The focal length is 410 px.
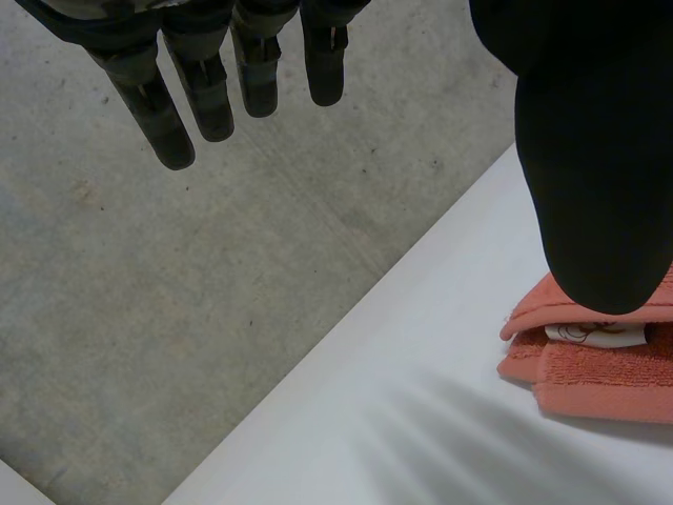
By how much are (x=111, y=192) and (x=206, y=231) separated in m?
0.146

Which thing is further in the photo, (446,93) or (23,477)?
(446,93)

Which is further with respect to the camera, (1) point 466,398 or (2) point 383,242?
(2) point 383,242

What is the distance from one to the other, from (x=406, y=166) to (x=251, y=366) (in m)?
0.425

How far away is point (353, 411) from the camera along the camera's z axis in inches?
15.36

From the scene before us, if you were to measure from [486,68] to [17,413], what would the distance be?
0.943 m

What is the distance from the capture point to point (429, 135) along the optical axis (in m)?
0.736

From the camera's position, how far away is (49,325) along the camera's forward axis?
1.902 ft

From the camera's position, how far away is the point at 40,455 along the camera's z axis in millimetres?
573

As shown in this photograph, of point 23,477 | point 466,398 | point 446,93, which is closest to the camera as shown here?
point 466,398

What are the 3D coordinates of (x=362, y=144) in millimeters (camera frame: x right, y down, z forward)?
(42, -190, 704)

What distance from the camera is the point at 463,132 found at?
2.473ft

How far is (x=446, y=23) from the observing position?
750mm

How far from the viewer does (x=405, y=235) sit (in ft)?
2.364

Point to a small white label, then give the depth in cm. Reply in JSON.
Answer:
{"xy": [584, 335], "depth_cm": 22.1}

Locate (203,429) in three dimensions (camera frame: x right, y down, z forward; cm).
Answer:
(-20.5, 26.6, 62.9)

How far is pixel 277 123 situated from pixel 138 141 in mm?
212

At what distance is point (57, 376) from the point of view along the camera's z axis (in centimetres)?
58.1
